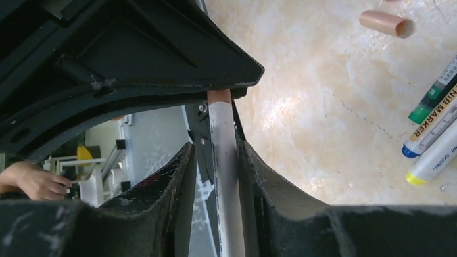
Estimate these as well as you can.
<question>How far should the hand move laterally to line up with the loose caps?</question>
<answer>Right: 11.4 centimeters</answer>
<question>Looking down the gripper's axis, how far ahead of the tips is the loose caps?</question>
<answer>9.1 centimeters</answer>
